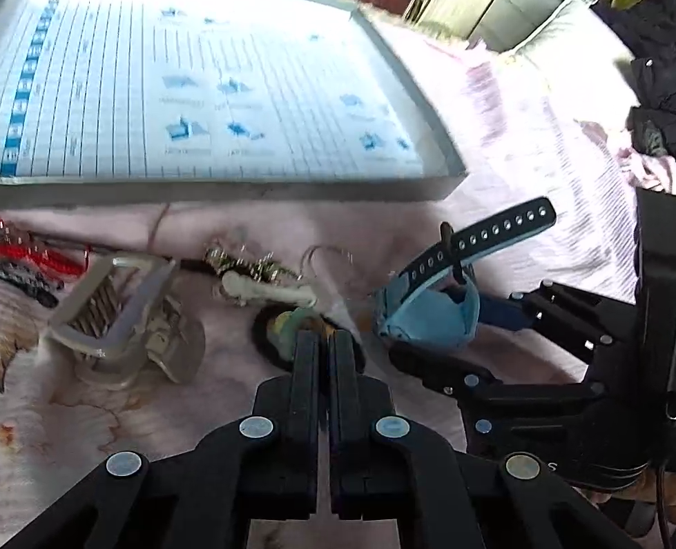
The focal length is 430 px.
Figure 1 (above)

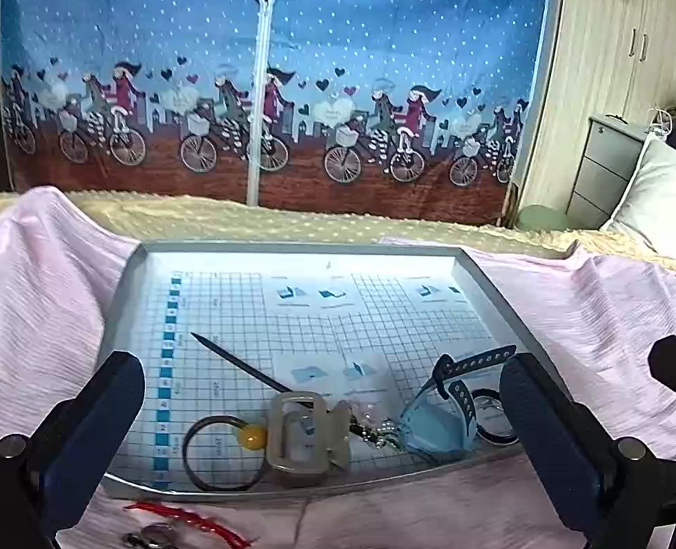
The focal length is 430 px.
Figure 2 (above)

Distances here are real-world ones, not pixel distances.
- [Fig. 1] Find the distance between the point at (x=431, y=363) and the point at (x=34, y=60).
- 30.8 centimetres
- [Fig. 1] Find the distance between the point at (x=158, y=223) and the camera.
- 20.7 centimetres
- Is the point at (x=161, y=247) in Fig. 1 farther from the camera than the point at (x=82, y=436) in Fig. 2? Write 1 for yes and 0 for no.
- 1
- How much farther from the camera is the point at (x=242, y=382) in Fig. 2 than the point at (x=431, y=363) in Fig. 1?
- 11.6 centimetres
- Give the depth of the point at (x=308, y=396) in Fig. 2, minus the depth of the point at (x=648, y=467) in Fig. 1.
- 14.9 centimetres
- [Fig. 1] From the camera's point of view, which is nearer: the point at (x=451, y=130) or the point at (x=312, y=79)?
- the point at (x=312, y=79)
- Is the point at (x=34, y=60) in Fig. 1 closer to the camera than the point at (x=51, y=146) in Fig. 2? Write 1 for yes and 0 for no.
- 1
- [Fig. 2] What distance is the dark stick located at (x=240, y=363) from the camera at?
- 31.5 centimetres
